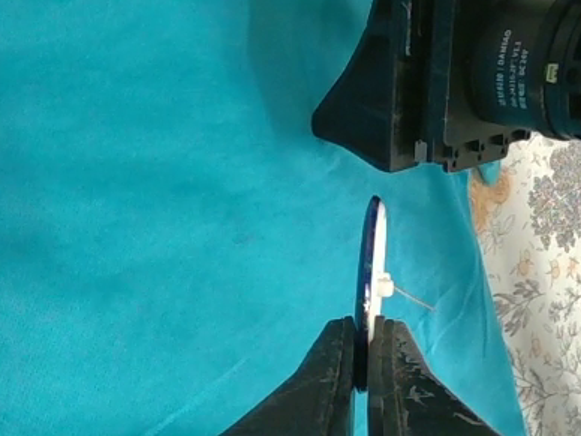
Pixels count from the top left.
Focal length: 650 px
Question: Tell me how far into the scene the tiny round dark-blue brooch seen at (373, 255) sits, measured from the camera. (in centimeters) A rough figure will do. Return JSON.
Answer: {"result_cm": 13}

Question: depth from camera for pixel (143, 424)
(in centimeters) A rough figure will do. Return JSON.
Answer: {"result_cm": 28}

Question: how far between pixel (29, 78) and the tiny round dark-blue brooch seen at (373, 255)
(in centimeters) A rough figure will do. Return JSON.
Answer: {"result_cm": 19}

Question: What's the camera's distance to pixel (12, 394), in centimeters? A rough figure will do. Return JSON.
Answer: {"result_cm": 25}

